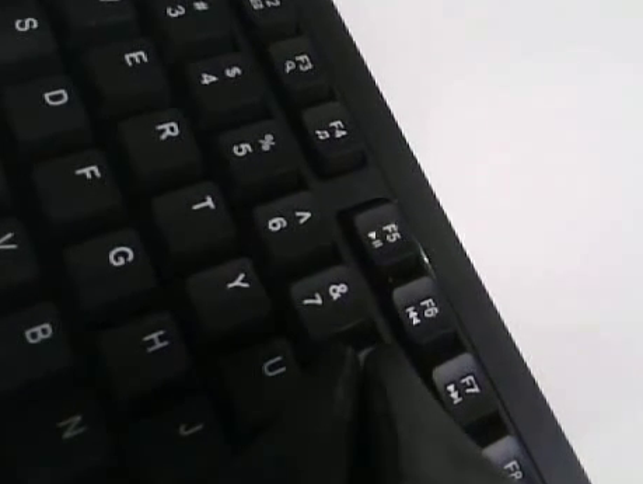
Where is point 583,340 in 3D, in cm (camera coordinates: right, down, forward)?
(7.3, 2.7, 19.1)

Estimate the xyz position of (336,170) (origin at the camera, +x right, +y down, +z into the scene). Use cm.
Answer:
(0.4, -1.7, 16.5)

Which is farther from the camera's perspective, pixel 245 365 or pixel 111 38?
pixel 111 38

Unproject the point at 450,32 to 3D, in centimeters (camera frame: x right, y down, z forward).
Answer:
(4.1, -6.6, 21.8)

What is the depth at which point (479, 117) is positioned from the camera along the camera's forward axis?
21.0cm

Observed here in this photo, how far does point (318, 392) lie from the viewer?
0.096m

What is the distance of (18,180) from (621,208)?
169 mm

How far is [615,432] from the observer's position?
0.602 feet

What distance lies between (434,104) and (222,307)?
10.0cm

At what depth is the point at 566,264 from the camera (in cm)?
19.9

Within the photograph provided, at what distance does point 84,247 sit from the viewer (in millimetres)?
141

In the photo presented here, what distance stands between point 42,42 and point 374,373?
0.107m

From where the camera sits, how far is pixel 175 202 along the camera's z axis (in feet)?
0.489

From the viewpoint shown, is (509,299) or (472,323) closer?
(472,323)

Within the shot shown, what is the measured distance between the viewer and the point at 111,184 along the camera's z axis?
147mm

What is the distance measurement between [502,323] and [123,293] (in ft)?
0.277

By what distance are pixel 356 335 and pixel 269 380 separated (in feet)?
0.070

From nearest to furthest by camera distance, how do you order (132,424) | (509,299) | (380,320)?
(132,424) → (380,320) → (509,299)

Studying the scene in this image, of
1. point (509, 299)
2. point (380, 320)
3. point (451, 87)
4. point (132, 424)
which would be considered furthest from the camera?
point (451, 87)

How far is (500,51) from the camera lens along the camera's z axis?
0.727 feet

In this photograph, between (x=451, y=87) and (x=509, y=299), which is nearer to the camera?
(x=509, y=299)

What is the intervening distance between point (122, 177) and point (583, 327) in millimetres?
130

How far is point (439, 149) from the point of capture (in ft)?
0.660
